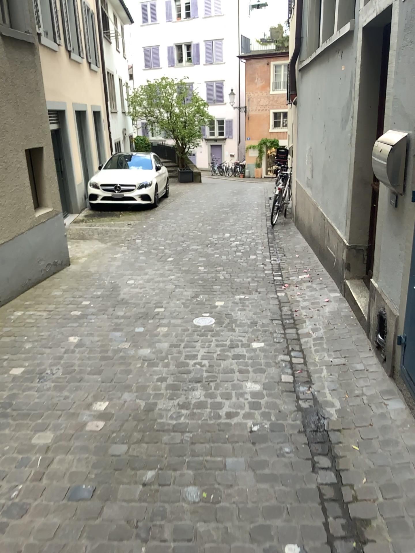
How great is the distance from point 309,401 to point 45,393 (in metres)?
1.64

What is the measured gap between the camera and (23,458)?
7.64ft

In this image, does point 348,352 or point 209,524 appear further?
point 348,352

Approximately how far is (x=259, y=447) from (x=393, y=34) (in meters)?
2.44

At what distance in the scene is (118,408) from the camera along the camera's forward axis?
275 cm

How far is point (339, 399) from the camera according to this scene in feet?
8.95

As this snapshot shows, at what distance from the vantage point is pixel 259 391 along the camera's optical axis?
2.90 meters

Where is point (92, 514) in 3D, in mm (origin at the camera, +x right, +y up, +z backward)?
(-485, -1040, -1970)

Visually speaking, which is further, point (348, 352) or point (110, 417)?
point (348, 352)

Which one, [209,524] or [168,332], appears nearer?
[209,524]

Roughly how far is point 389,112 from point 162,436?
2296 mm

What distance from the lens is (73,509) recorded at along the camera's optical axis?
199 cm

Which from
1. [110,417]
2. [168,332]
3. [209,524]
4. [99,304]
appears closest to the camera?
[209,524]

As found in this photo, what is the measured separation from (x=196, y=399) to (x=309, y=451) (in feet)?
2.54

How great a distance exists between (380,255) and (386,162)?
727mm

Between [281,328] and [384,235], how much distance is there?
120cm

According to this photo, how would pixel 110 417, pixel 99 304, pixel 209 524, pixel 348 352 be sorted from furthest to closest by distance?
pixel 99 304, pixel 348 352, pixel 110 417, pixel 209 524

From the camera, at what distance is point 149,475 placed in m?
2.19

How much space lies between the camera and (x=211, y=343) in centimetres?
358

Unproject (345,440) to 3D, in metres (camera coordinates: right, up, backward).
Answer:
(0.71, -0.87, -2.36)

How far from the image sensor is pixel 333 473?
2.16 m

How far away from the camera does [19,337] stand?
375 centimetres

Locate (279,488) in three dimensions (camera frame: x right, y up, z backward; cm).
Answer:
(33, -98, -209)
